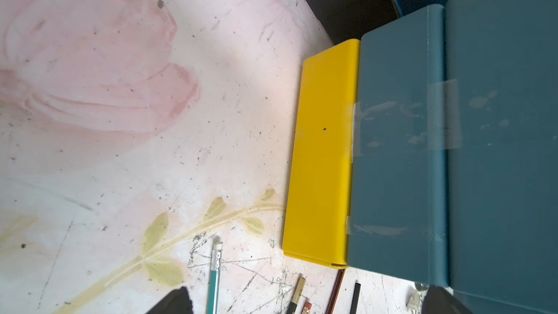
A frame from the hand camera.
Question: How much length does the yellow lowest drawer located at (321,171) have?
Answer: 20.2 centimeters or so.

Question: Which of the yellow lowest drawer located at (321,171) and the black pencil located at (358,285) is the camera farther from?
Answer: The black pencil is deeper.

